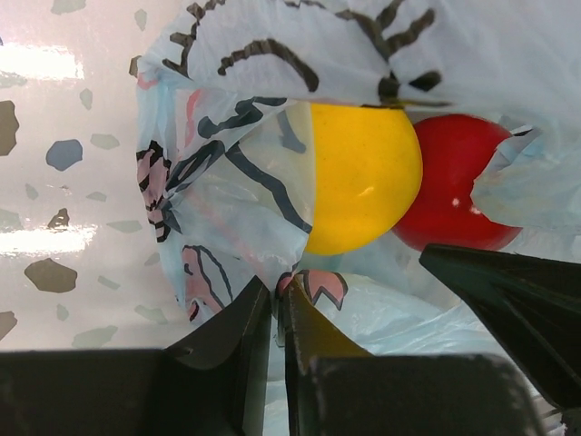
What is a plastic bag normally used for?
Carrying or holding items
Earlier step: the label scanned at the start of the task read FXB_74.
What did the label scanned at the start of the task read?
The label read FXB_74.
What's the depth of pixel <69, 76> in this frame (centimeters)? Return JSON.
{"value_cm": 15.1}
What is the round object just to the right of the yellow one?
A shiny red ball or fruit
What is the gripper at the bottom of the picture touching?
The thin plastic bag
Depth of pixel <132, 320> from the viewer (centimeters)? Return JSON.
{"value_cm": 18.3}
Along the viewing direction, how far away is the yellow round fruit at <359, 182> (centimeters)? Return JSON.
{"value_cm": 14.8}
